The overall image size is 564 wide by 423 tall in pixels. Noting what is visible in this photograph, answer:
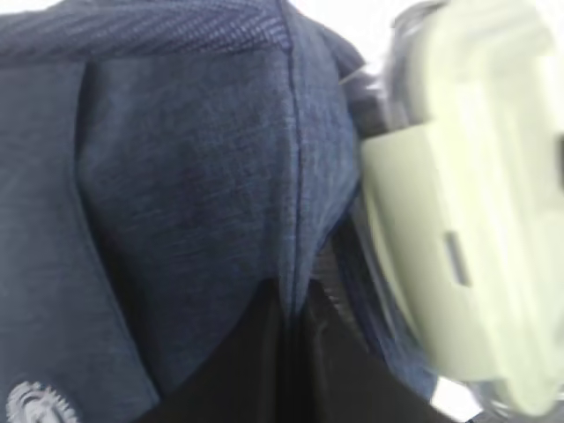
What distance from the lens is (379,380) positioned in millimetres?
73

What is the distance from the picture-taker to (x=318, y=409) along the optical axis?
0.214 ft

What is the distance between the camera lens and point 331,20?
42.1 centimetres

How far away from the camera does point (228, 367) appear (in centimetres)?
7.6

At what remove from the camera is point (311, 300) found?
0.102 meters

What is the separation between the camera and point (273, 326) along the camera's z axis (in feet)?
0.300

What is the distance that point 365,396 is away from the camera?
2.66 inches
